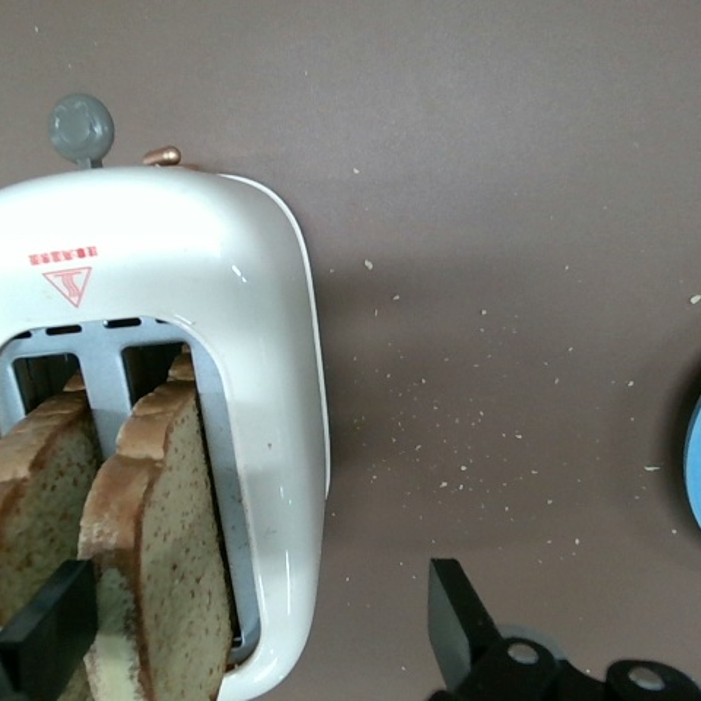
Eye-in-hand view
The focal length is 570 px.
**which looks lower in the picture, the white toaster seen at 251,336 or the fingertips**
The fingertips.

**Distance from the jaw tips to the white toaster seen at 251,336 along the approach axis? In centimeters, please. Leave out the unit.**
3.8

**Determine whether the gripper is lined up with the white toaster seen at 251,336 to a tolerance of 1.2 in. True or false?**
False.

